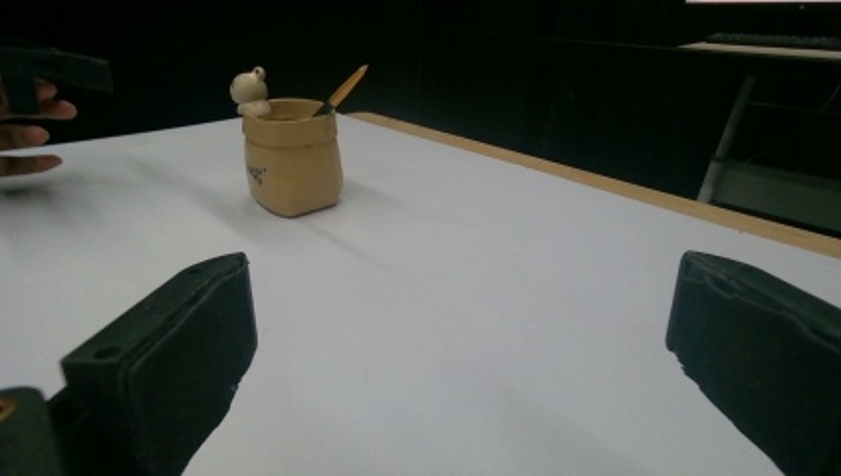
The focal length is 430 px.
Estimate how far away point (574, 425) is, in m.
0.18
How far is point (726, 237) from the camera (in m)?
0.35
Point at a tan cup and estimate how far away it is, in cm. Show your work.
Pixel: (292, 161)
Edges: (247, 162), (338, 151)
Apparent span = √((338 − 247)² + (162 − 151)²) = 92 px
Real span ≈ 7.0 cm
Depth = focal length × real span ÷ apparent span = 430 × 7.0 ÷ 92 = 32.7 cm
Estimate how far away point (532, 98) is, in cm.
155.3
